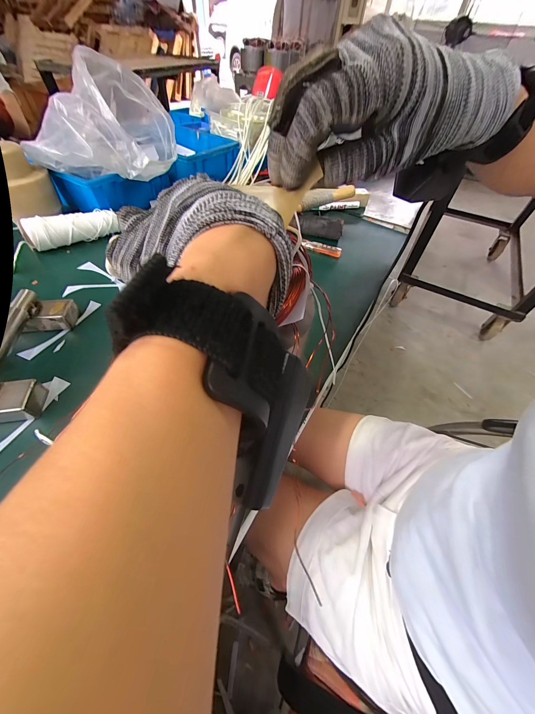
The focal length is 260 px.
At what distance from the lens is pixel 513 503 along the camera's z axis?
18.1cm

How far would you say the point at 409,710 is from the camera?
28.5cm

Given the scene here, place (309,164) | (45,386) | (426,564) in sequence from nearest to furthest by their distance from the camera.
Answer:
(309,164), (426,564), (45,386)

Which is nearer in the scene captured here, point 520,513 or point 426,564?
point 520,513

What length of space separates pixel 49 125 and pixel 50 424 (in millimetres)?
544

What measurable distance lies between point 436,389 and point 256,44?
1967mm

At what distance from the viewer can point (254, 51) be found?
1.389 m

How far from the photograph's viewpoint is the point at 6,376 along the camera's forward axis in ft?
1.040

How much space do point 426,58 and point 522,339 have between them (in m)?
1.799

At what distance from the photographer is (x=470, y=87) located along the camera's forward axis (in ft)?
0.496

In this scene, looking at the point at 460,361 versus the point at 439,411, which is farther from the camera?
the point at 460,361

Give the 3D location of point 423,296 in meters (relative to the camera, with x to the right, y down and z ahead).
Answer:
(0.880, -0.342, 1.459)

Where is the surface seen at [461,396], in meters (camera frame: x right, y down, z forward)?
(0.854, 0.174, 1.139)

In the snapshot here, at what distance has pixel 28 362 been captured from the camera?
332 mm

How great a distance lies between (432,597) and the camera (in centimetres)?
25.0

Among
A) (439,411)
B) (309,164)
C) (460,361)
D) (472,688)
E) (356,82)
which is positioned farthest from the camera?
(460,361)

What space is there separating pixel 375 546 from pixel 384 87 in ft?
1.477

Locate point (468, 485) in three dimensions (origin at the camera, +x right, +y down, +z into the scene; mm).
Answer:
(206, 132, 266)

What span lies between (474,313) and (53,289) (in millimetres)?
1795

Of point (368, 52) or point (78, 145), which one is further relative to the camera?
point (78, 145)

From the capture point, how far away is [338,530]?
1.261 feet

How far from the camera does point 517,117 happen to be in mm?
180

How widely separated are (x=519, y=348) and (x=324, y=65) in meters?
1.786
